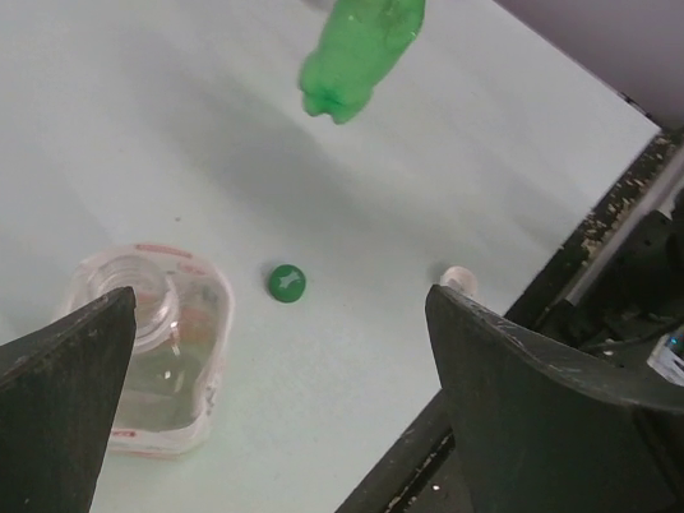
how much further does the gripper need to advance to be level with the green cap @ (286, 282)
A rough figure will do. 15 cm
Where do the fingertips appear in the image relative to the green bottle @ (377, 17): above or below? below
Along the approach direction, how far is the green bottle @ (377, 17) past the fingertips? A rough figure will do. 25 cm
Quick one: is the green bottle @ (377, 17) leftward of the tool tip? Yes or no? no
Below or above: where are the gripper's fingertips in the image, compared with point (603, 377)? above
